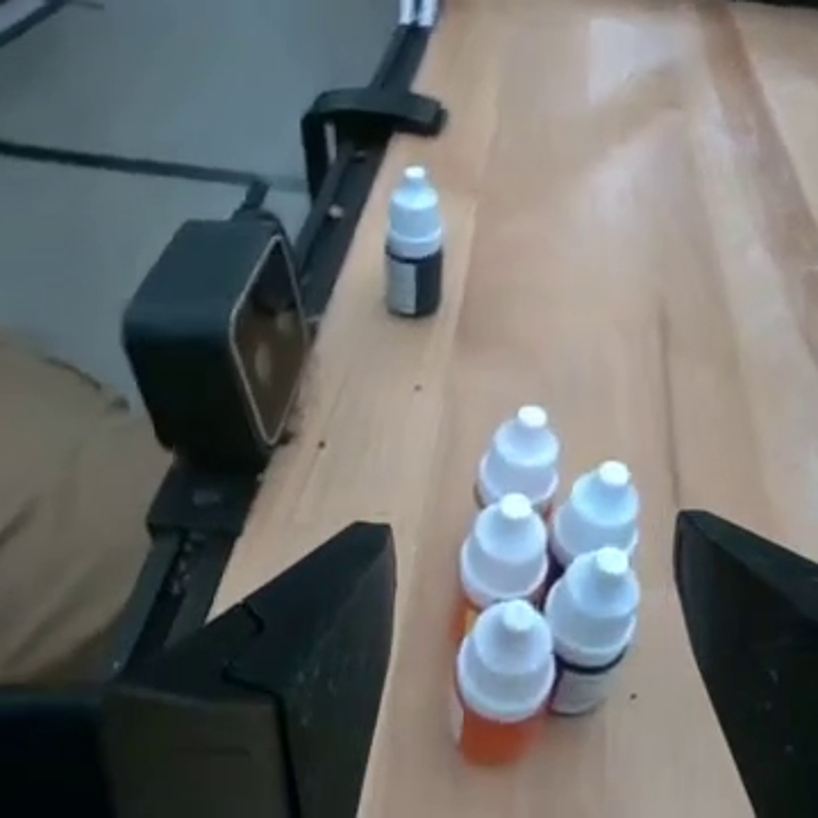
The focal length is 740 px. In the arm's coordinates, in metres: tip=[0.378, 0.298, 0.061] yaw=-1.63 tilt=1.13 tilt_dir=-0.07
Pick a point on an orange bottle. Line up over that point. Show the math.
Orange bottle: pixel (505, 655)
Where the gripper would land: (526, 616)
Gap right in the picture ≈ -0.004 m
Gap up in the picture ≈ -0.005 m
Picture right, in the arm's axes = (cos(yaw), sin(yaw)) = (cos(-1.63), sin(-1.63)) = (-0.059, -0.998)
Picture up, in the arm's axes = (-sin(yaw), cos(yaw)) = (0.998, -0.059)
Move = gap right × picture right + gap up × picture up = -0.004 × (-0.059, -0.998) + (-0.005) × (0.998, -0.059) = (-0.005, 0.004) m
New position = tip + move = (0.378, 0.298) + (-0.005, 0.004) = (0.373, 0.302) m
Distance to move = √((-0.005)² + 0.004²) = 0.006 m
Lined up before the move (within 0.02 m)? 0.006 < 0.02, so yes
